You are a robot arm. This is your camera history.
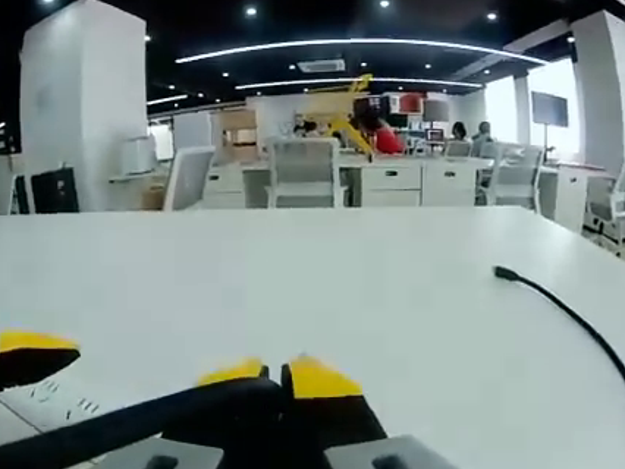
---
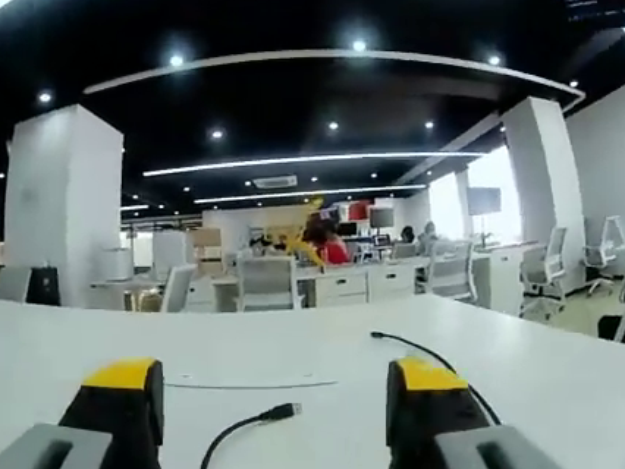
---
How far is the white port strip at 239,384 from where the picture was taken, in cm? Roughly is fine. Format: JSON {"result_cm": 43}
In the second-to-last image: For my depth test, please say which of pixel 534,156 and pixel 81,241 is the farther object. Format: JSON {"result": "pixel 534,156"}
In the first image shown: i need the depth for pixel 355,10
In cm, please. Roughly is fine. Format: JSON {"result_cm": 351}
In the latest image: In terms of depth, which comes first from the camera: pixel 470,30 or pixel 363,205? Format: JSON {"result": "pixel 470,30"}
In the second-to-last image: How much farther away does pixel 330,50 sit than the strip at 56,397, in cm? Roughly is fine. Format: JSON {"result_cm": 469}
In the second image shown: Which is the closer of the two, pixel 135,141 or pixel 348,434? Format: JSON {"result": "pixel 348,434"}
